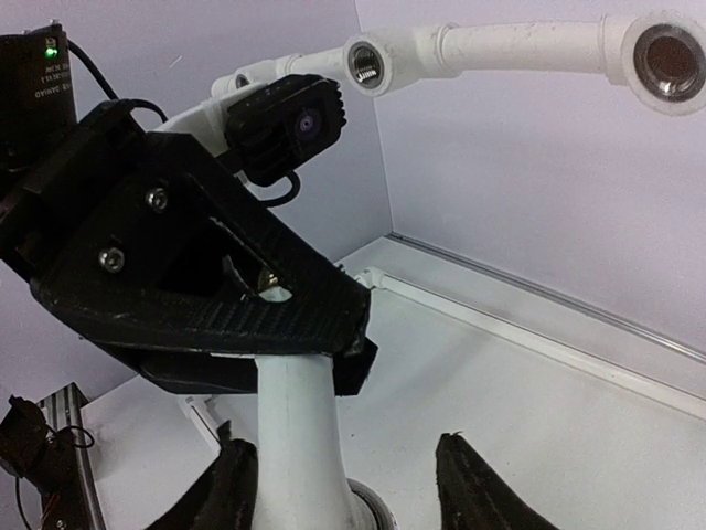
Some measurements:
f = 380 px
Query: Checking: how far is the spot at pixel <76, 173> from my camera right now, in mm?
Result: 95 mm from the camera.
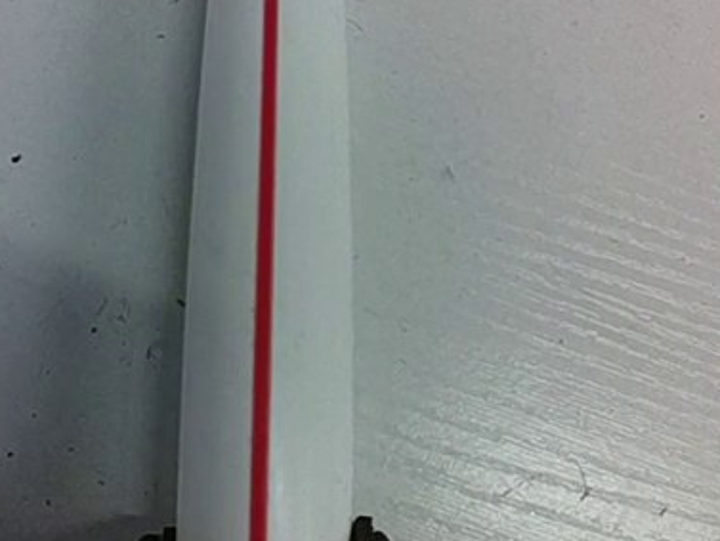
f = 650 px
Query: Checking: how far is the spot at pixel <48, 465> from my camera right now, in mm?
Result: 99 mm from the camera.
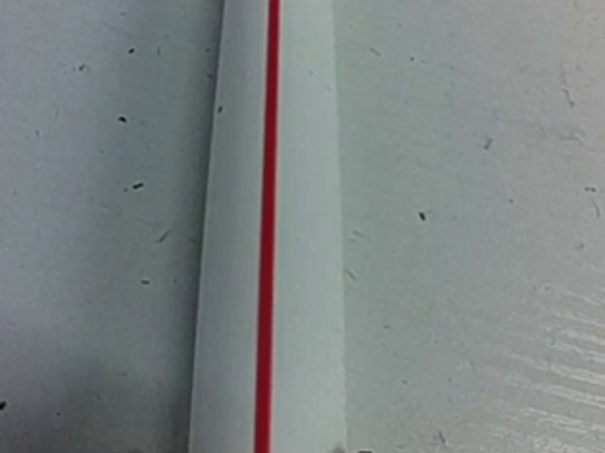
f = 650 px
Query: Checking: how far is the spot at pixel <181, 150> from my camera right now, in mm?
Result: 136 mm from the camera.
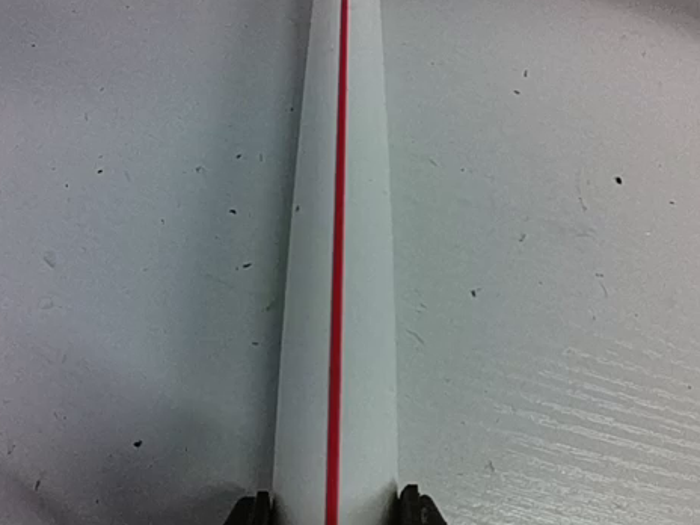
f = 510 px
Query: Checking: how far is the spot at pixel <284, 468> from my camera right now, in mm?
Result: 102 mm from the camera.
